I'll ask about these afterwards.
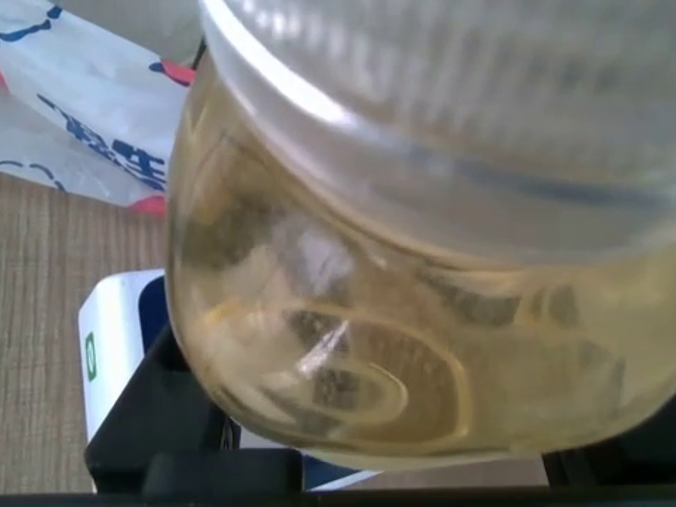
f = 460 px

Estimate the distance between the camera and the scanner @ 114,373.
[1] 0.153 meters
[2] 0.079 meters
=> [1] 0.153 meters
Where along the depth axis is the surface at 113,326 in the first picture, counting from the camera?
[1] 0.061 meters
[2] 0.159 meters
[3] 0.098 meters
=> [2] 0.159 meters
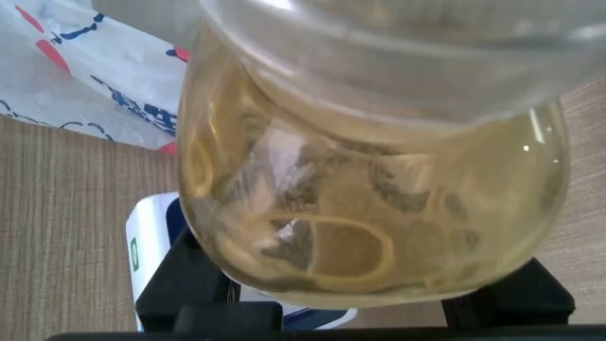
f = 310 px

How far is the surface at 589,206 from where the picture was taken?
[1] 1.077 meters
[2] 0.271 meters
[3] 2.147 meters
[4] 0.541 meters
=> [2] 0.271 meters
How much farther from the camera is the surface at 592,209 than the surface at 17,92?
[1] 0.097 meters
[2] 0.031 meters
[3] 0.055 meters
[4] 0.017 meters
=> [1] 0.097 meters
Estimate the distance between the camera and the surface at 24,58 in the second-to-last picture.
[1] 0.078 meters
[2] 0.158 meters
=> [2] 0.158 meters
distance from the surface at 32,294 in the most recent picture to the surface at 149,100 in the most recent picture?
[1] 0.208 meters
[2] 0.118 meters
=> [2] 0.118 meters
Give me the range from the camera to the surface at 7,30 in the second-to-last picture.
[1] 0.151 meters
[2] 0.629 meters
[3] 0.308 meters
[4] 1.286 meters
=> [1] 0.151 meters
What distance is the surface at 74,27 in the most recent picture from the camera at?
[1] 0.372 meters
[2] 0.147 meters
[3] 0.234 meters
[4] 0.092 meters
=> [2] 0.147 meters
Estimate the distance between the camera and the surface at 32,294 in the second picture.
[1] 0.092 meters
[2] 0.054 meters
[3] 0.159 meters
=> [3] 0.159 meters
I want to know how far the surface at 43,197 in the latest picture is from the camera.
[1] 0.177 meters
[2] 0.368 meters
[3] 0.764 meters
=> [1] 0.177 meters
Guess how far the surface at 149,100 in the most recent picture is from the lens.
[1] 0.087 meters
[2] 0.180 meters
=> [2] 0.180 meters
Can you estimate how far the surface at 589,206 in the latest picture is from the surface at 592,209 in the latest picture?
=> 0.003 meters.
